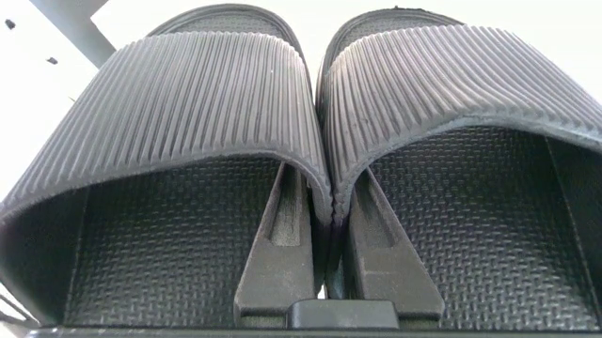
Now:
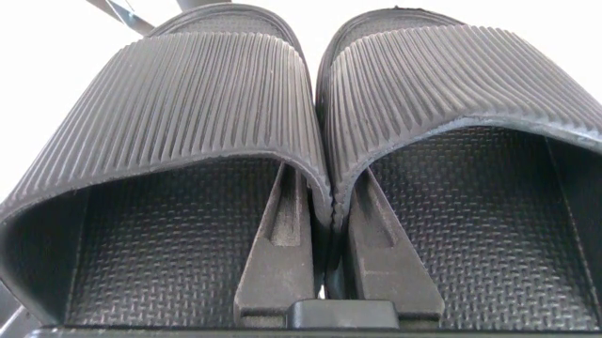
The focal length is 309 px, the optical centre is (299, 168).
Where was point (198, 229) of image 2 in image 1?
moved
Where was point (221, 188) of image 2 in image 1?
moved
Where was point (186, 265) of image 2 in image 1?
moved
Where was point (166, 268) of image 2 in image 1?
moved
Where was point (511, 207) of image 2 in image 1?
moved
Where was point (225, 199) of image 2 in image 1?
moved
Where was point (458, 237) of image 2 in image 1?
moved
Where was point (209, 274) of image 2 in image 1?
moved
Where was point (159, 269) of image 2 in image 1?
moved
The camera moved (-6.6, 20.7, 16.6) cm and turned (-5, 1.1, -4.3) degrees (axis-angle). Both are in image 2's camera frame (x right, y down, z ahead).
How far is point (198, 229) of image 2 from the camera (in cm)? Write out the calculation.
Match in image 1: it moved, so can't triangulate
Estimated depth ≈ 11.0 cm
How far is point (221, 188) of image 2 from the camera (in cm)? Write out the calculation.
Match in image 1: it moved, so can't triangulate
Estimated depth ≈ 11.3 cm
